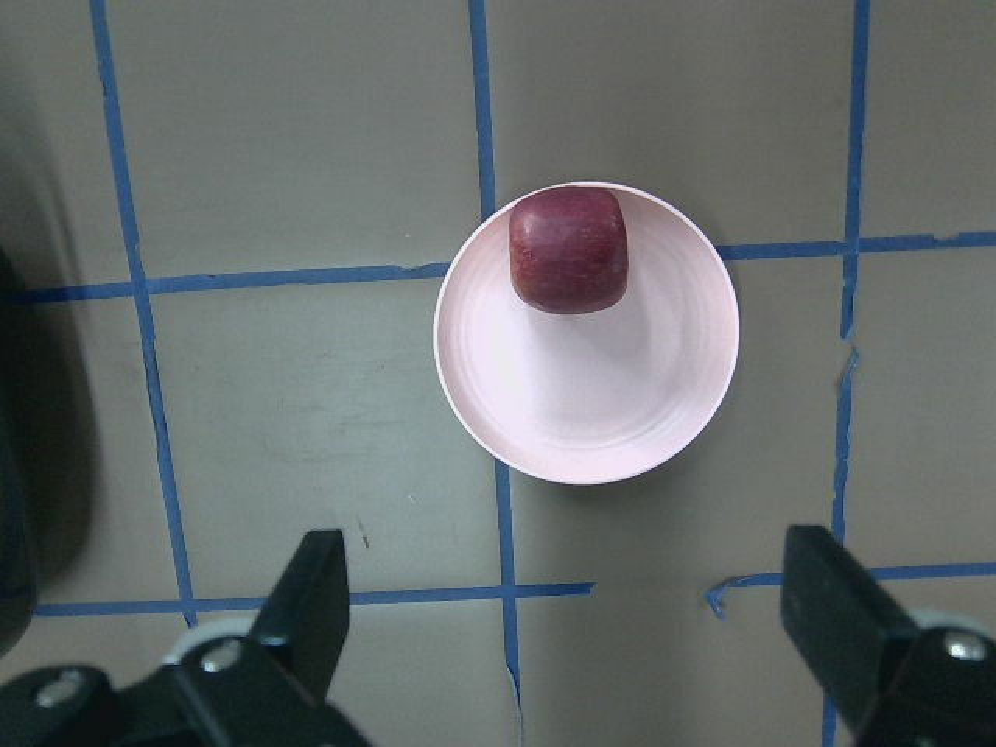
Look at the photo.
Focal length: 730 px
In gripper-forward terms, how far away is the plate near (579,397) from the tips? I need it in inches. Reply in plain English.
To be level with the plate near (579,397), the gripper must still advance 13.3 inches.
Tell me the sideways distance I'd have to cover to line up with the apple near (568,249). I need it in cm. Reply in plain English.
Lining my fingers up with the apple near (568,249) takes a sideways move of 1.5 centimeters to the right.
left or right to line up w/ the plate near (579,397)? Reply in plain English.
To reach the plate near (579,397), the hand has to go right.
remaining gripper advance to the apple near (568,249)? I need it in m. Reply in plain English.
The apple near (568,249) lies ahead of the gripper tips, along the gripper axis, by 0.261 meters.
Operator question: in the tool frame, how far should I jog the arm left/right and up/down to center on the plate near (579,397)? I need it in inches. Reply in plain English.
Aligning the claw with the plate near (579,397) in the gripper frame takes 1.1 inches to the right and 2.0 inches down.
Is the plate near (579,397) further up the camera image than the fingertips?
Yes.
